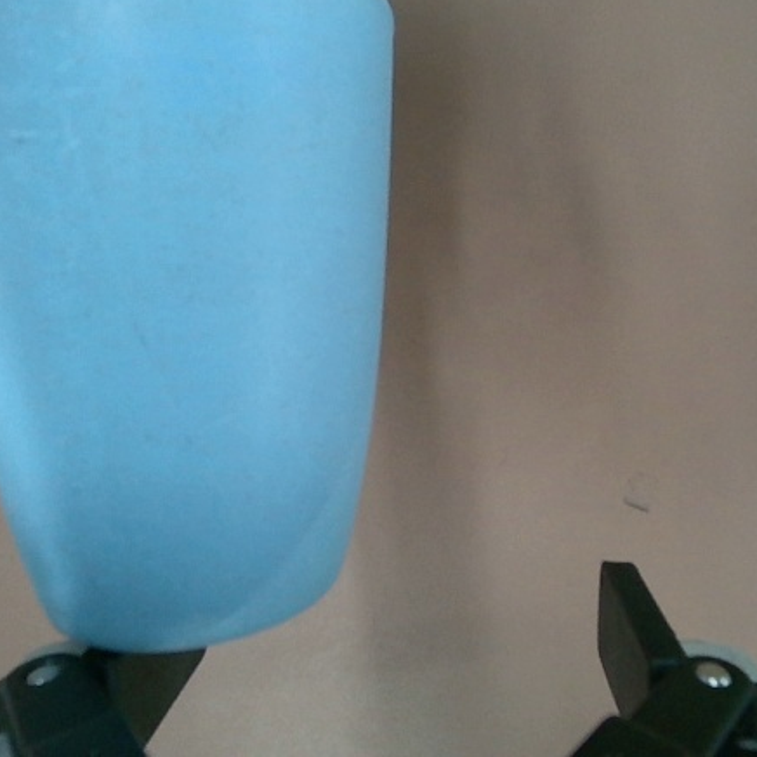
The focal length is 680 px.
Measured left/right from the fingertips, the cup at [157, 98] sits 0.030 m left.
